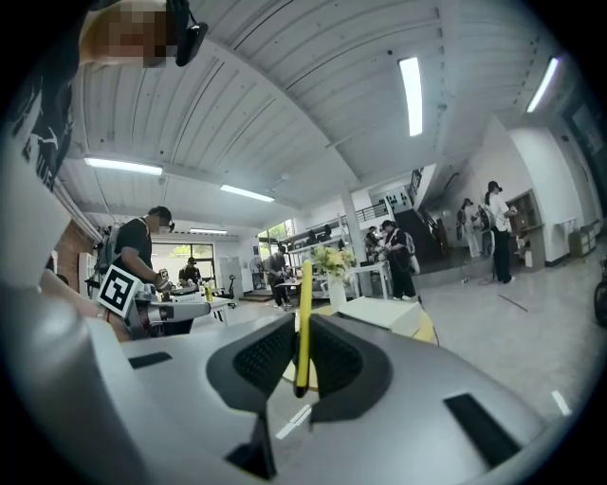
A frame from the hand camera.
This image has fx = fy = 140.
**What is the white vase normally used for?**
Holding flowers.

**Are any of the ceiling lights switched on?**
Yes, several are lit.

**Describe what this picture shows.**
A fisheye view from a gripper holding a thin yellow object, with several people standing and working at tables in a large white-ceilinged room.

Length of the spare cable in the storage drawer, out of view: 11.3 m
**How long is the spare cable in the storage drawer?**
The spare cable is 11.3 m long.

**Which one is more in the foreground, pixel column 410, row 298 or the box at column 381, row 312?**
The box at column 381, row 312.

